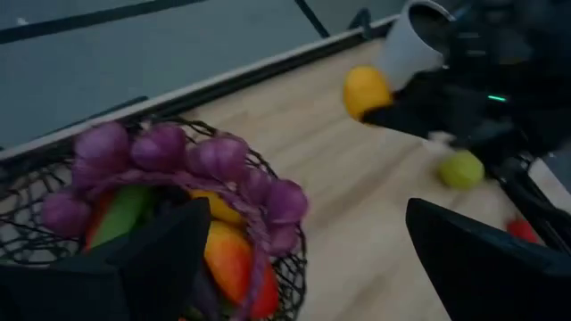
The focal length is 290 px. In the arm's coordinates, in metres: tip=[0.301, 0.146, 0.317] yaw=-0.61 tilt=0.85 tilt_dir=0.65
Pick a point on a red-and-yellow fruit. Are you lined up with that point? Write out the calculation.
Red-and-yellow fruit: at (228, 252)
Going straight down, the gripper lands at: (228, 270)
Error right in the picture ≈ -0.001 m
Error up in the picture ≈ 0.017 m
Picture right, in the arm's axes = (cos(yaw), sin(yaw)) = (cos(-0.61), sin(-0.61)) = (0.820, -0.573)
Picture up, in the arm's axes = (-sin(yaw), cos(yaw)) = (0.573, 0.820)
Move = error right * picture right + error up * picture up = -0.001 * (0.820, -0.573) + 0.017 * (0.573, 0.820) = (0.009, 0.015) m
Target = tip + move = (0.301, 0.146) + (0.009, 0.015) = (0.310, 0.161) m
Length of the move = sqrt(0.009^2 + 0.015^2) = 0.017 m
Lined up (within 0.02 m)? 0.017 < 0.02, so yes
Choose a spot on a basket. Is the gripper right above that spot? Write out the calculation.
Basket: at (32, 248)
Going straight down, the gripper lands at: (228, 270)
Error right in the picture ≈ -0.203 m
Error up in the picture ≈ 0.022 m
Picture right, in the arm's axes = (cos(yaw), sin(yaw)) = (cos(-0.61), sin(-0.61)) = (0.820, -0.573)
Picture up, in the arm's axes = (-sin(yaw), cos(yaw)) = (0.573, 0.820)
Move = error right * picture right + error up * picture up = -0.203 * (0.820, -0.573) + 0.022 * (0.573, 0.820) = (-0.154, 0.134) m
Target = tip + move = (0.301, 0.146) + (-0.154, 0.134) = (0.147, 0.280) m
Length of the move = sqrt((-0.154)^2 + 0.134^2) = 0.204 m
Lined up (within 0.02 m)? 0.204 >= 0.02, so no
